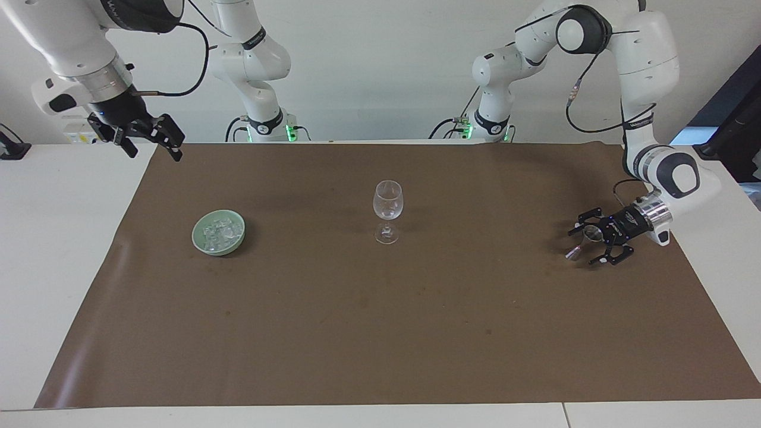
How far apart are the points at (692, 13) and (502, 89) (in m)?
1.112
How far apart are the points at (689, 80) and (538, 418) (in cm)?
196.5
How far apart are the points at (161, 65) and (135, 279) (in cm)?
115.3
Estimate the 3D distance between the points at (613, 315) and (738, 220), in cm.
59.3
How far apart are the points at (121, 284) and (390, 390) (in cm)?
72.2
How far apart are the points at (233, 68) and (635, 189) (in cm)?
129.7
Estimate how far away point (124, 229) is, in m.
1.023
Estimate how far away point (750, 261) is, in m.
1.019
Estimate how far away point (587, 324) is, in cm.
89.3
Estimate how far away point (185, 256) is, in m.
0.983
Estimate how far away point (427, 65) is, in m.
1.699
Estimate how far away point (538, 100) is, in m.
1.898
